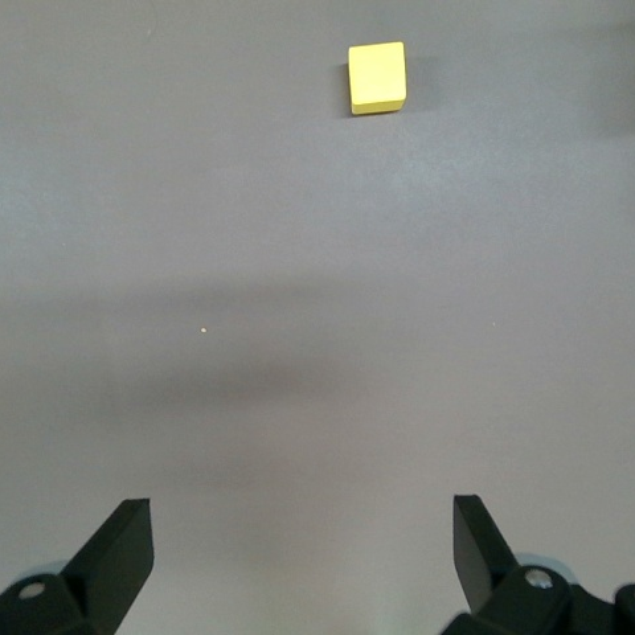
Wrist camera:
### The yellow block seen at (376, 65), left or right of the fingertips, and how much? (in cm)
It's 4.9 cm to the right.

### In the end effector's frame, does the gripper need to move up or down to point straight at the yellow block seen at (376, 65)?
The gripper should go up.

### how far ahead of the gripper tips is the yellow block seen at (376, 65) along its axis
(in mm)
322 mm in the pointing direction.

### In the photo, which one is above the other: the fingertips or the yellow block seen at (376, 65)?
In the photo, the yellow block seen at (376, 65) is above the fingertips.

